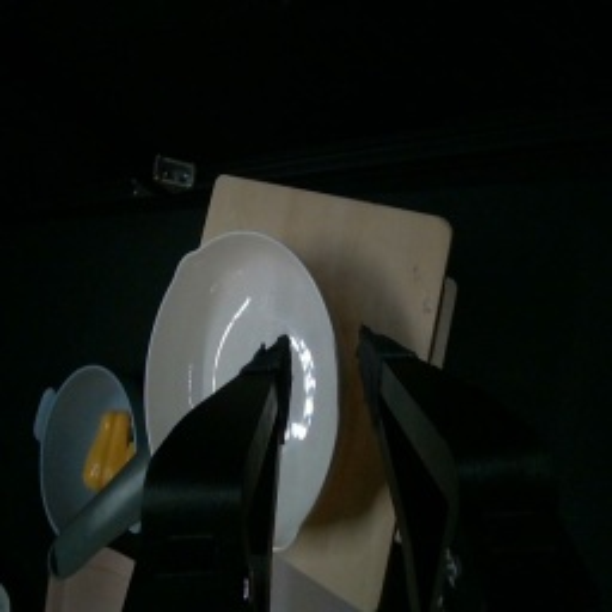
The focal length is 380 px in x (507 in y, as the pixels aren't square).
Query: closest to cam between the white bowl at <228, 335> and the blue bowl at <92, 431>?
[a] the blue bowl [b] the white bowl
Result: [b] the white bowl
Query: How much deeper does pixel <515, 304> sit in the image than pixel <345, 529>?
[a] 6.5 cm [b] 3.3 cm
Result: [a] 6.5 cm
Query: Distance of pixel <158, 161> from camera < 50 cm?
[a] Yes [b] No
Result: [a] Yes
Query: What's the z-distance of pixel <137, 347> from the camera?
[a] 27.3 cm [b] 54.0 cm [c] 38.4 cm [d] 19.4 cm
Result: [c] 38.4 cm
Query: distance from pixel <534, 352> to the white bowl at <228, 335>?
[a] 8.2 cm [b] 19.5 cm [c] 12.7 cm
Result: [b] 19.5 cm
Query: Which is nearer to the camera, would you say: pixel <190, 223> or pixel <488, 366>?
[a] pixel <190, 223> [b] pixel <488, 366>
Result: [b] pixel <488, 366>
